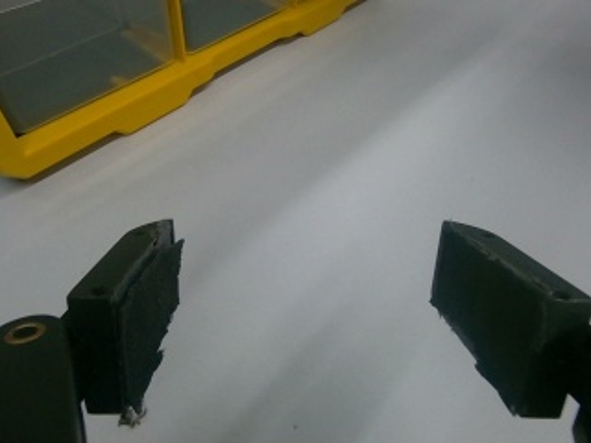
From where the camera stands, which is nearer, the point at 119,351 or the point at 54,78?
the point at 119,351

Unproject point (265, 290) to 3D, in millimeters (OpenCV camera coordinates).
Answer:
(-16, 35, 204)

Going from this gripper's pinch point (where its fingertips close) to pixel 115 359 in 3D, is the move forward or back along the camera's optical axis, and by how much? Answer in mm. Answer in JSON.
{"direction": "back", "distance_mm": 47}

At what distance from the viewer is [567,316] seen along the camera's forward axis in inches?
2.76

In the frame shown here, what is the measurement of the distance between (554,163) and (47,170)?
33.4 cm

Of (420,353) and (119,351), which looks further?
(420,353)

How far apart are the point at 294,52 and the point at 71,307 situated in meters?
0.322

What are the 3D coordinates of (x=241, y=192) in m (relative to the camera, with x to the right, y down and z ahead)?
(-0.033, -0.017, 0.242)

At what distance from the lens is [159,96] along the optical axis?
26.5 centimetres

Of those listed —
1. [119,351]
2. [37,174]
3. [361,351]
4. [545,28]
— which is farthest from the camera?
[545,28]

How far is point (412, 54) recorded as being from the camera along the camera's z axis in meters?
0.356

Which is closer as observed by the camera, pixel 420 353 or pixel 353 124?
pixel 420 353

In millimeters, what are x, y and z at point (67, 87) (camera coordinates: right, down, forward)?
(-132, -78, 224)

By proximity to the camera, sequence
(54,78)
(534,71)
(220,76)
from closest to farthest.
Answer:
(54,78), (220,76), (534,71)

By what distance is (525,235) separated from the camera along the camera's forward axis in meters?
0.242

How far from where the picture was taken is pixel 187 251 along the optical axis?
0.700 ft

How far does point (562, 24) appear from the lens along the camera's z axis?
0.415m

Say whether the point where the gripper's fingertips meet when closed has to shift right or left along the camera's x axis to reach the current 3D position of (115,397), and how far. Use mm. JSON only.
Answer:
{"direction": "left", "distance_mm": 35}

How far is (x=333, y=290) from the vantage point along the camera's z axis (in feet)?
0.680

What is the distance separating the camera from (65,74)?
0.719ft

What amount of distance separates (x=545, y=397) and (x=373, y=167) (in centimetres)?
20.2

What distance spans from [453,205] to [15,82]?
255mm

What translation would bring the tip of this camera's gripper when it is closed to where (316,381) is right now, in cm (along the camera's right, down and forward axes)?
(0.7, 6.4, 6.5)

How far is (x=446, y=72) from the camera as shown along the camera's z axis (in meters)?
0.342

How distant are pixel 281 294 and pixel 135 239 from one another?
0.125 m

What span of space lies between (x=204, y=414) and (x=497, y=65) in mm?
359

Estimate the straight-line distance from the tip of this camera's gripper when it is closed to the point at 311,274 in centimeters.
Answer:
10.0
